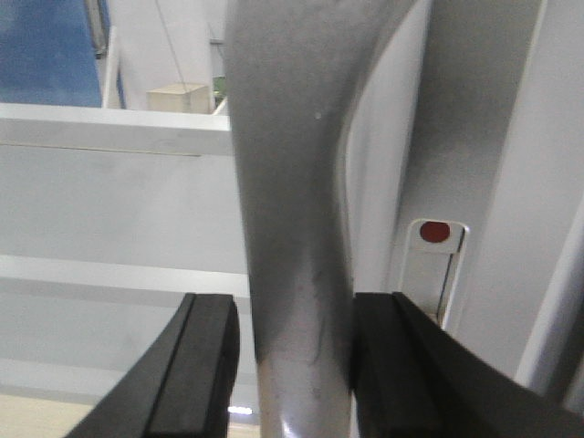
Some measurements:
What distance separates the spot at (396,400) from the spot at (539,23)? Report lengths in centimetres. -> 15.4 centimetres.
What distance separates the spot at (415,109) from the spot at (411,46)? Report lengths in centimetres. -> 2.7 centimetres.
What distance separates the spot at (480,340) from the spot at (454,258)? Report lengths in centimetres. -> 4.4 centimetres.
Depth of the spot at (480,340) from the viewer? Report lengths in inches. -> 8.5 inches.
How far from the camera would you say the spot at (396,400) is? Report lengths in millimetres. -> 70 millimetres.
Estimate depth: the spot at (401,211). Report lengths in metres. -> 0.206 metres.
